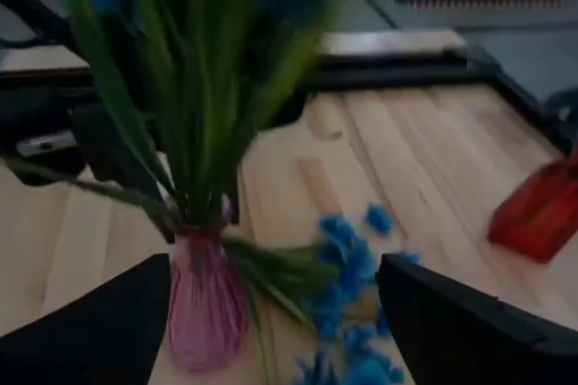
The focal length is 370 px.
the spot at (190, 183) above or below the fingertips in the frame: above
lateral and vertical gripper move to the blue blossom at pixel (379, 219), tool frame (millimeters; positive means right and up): 119, -79
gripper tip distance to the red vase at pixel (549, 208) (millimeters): 318
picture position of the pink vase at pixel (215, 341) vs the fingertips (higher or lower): lower
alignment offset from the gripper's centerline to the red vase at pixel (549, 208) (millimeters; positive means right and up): 247, -54
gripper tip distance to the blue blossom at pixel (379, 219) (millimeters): 270
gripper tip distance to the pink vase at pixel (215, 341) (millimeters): 168
